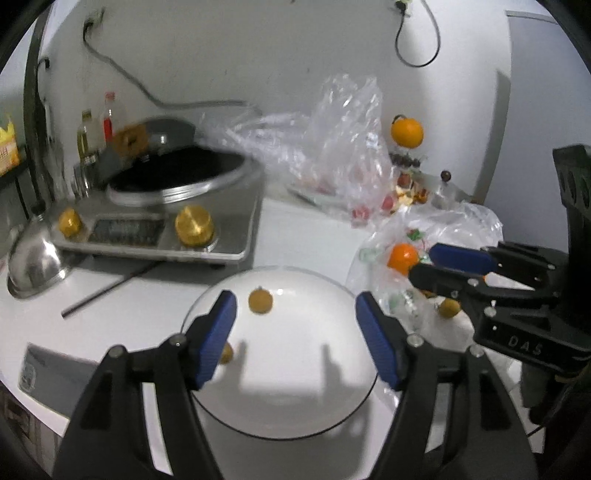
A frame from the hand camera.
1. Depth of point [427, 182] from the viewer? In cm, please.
46.7
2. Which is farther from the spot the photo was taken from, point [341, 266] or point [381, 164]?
point [381, 164]
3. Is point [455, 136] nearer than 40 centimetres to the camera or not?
no
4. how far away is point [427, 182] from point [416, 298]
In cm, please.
34.1
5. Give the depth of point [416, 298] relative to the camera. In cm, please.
25.9
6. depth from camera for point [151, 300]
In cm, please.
22.7
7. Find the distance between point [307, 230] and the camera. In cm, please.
37.6
